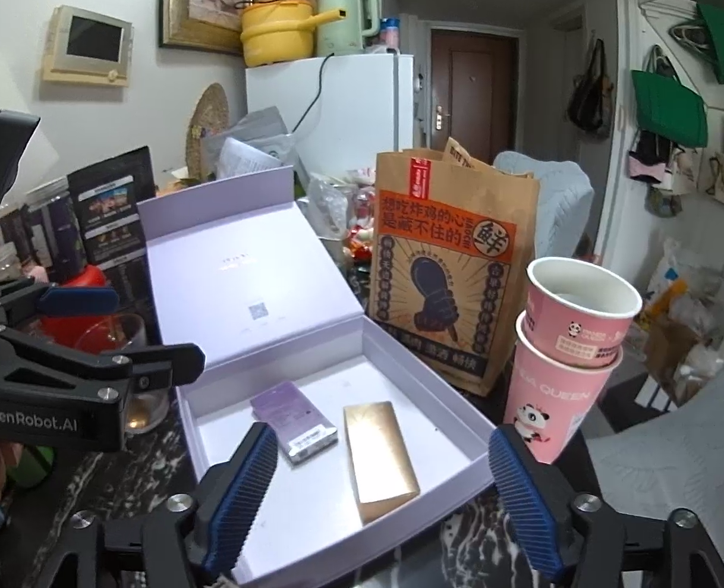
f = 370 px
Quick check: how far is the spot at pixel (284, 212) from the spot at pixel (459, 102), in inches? About 140.6 inches apart.
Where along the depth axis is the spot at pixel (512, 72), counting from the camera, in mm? 3073 millimetres, roughly.
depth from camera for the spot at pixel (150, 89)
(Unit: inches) That's 25.7 inches.
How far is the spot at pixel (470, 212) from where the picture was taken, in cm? The spot at pixel (470, 212) sits about 30.0 centimetres away.
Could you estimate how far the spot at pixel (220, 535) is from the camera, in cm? Approximately 6.7 centimetres.
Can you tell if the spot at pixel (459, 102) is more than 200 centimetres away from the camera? Yes.
